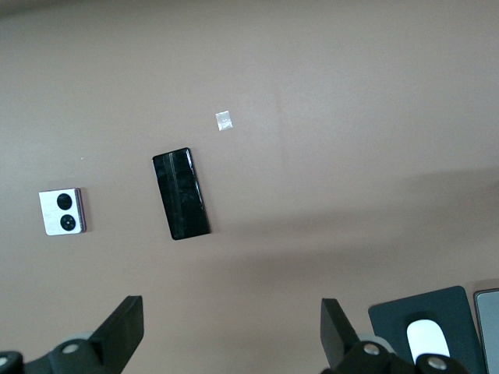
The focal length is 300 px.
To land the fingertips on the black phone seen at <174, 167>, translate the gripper 12.7 centimeters left, 7.1 centimeters up and 37.6 centimeters forward.
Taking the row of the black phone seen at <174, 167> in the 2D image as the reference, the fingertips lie below it.
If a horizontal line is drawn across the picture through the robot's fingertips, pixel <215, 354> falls below it.
